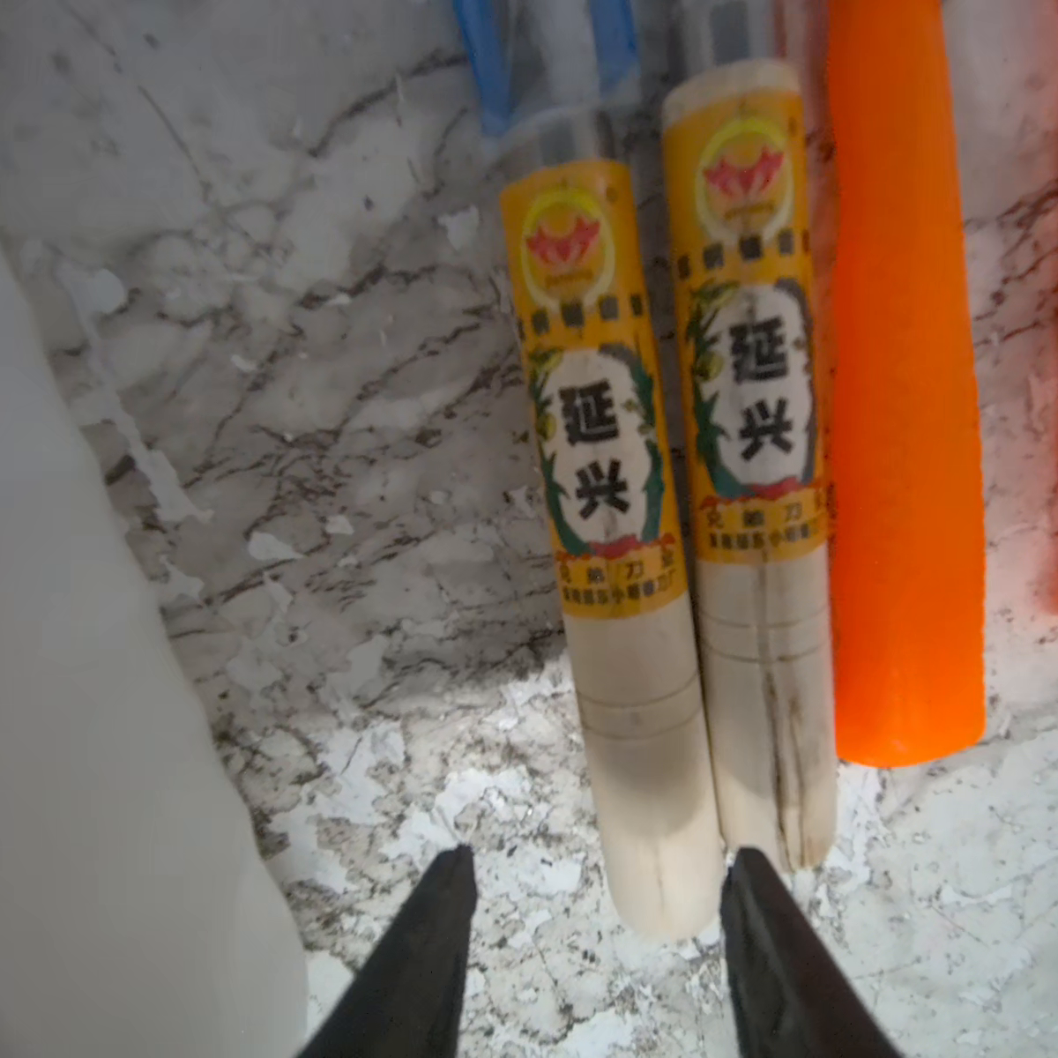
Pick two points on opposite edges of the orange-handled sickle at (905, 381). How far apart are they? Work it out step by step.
Real span ≈ 2.5 cm
Opposite edges: (833, 383), (975, 381)
Span in the image = √((975 - 833)² + (383 - 381)²) = 142 px
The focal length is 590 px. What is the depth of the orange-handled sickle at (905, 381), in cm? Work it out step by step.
Depth = focal length · real span / span in the image = 590 · 2.5 / 142 = 10.4 cm
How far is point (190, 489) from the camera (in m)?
0.111
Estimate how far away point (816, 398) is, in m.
0.101
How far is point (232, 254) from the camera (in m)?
0.102
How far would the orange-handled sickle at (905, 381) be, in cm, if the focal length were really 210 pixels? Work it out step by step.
Depth = focal length · real span / span in the image = 210 · 2.5 / 142 = 3.7 cm
